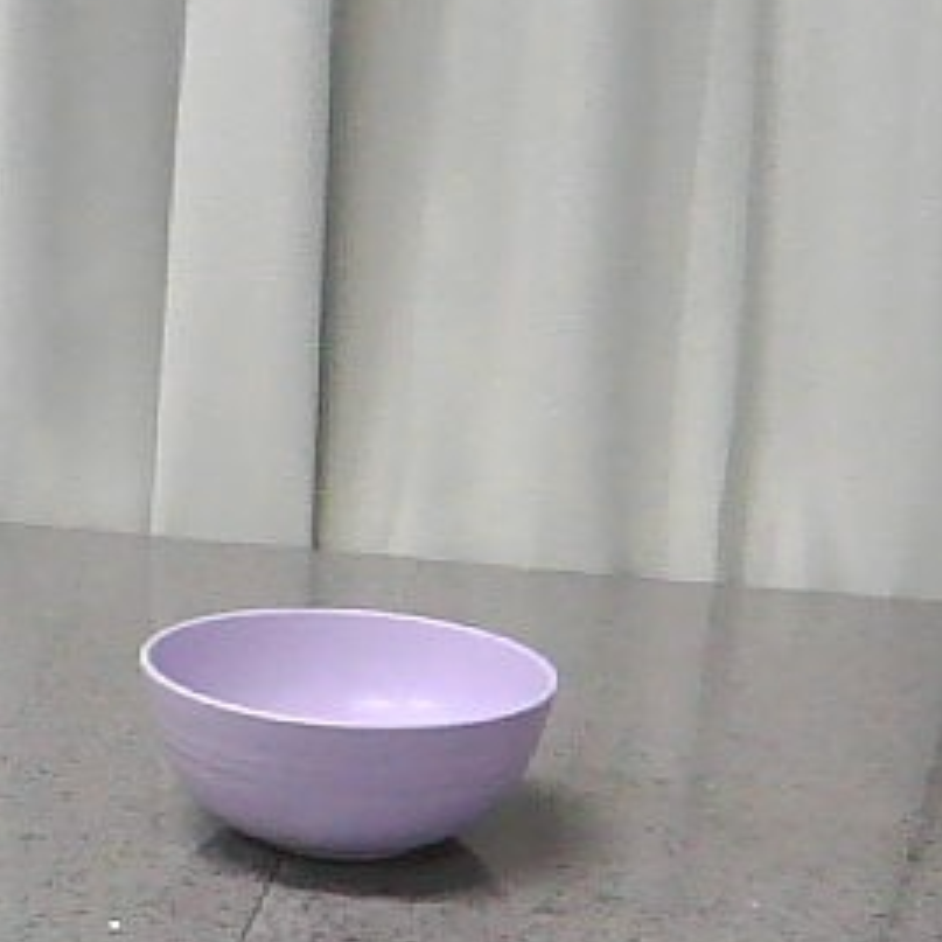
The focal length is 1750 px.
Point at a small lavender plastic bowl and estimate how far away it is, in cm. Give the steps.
Position in the image: (334, 730)
Edge pixels: (162, 735), (537, 735)
Span in pixels = 537 - 162 = 375 px
True span: about 11.4 cm
Depth = focal length * true span / span in pixels = 1750 * 11.4 / 375 = 53.2 cm
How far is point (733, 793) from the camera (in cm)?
65.0
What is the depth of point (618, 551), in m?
1.017
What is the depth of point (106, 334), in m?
0.997
